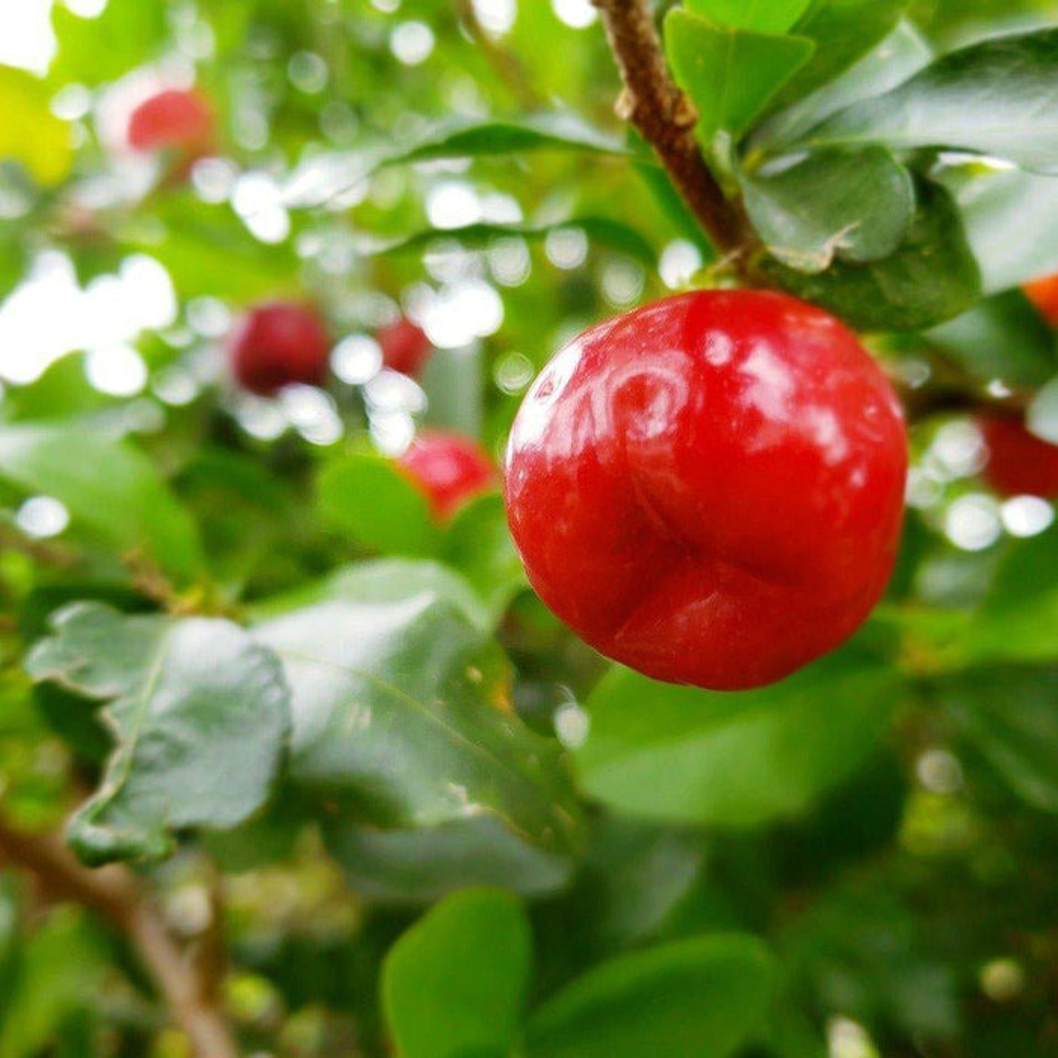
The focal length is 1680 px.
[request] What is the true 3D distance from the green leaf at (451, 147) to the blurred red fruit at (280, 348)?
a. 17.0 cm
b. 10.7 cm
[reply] a.
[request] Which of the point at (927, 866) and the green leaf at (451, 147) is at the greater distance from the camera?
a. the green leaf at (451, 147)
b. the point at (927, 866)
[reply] b.
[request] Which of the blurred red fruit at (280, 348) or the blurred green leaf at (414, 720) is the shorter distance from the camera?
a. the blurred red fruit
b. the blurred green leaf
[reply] b.
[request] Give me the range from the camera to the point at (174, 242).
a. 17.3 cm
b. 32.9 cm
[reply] b.
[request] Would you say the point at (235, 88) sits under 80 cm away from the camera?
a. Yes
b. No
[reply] a.
